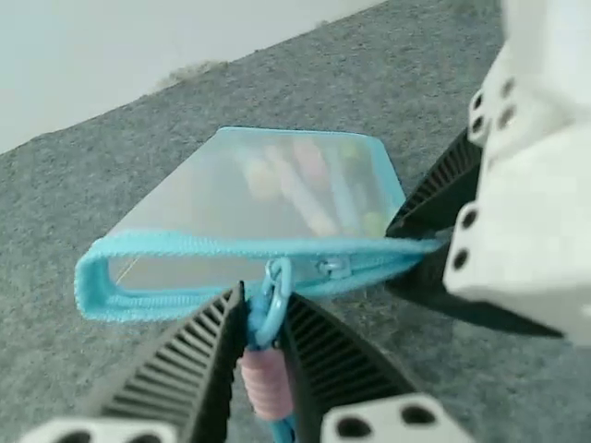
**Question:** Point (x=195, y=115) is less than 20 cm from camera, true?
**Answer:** No.

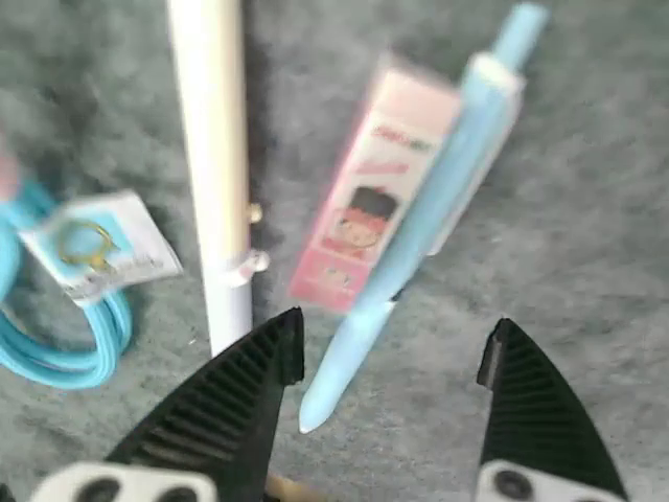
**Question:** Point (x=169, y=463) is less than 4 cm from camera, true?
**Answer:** No.

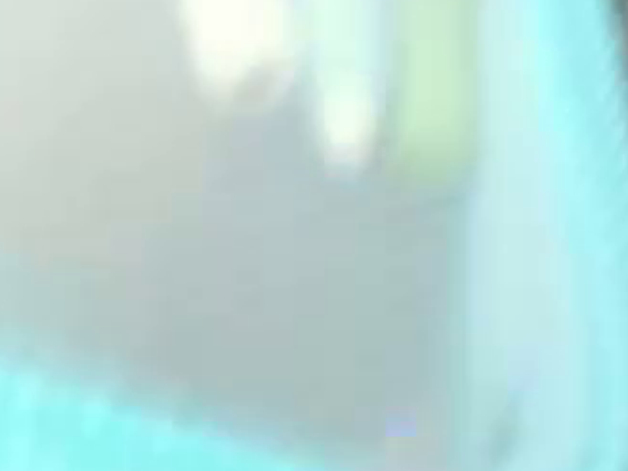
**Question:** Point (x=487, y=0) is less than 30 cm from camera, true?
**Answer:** Yes.

